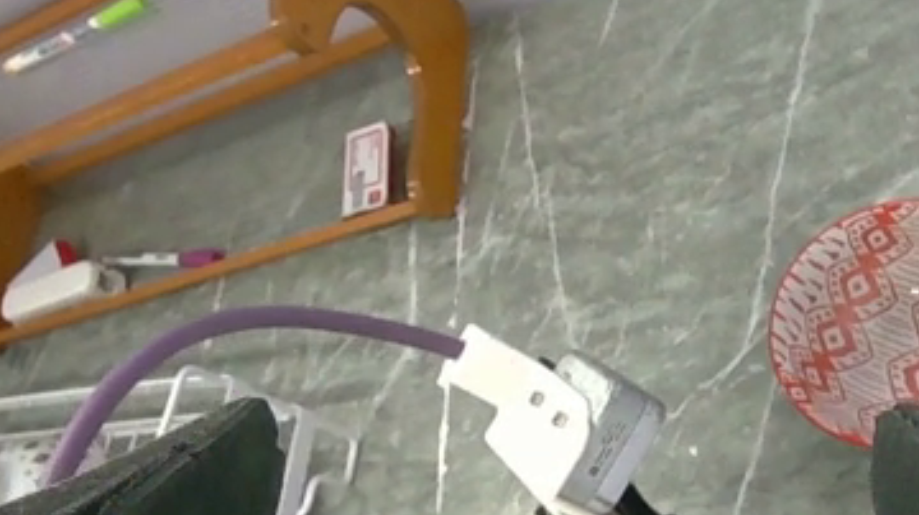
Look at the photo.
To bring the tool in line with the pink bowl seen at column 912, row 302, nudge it right.
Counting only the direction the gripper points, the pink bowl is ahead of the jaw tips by 9.0 inches.
